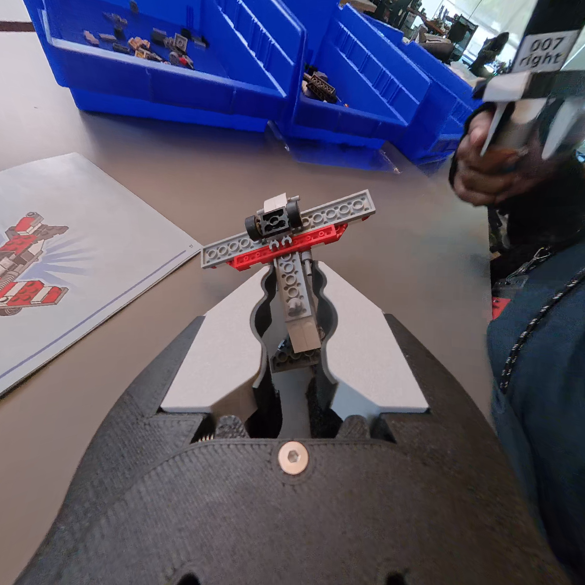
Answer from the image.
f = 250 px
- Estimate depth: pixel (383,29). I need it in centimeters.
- 51.2cm
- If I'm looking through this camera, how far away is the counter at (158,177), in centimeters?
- 21.5cm
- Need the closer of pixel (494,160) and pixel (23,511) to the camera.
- pixel (23,511)
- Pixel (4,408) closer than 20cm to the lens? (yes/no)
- yes
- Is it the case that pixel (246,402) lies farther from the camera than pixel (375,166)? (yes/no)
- no
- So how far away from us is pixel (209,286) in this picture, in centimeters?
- 18.0cm
